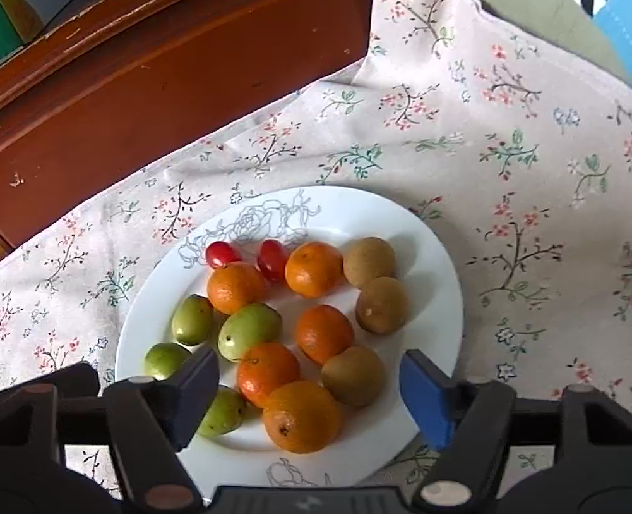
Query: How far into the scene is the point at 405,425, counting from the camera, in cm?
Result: About 20 centimetres
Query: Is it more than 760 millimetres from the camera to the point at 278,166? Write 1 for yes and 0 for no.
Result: 0
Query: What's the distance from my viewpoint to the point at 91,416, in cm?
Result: About 8 centimetres
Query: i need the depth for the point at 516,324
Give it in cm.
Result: About 22 centimetres
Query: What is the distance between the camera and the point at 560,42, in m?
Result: About 0.21 metres
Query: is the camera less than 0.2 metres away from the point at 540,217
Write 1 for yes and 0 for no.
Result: 0
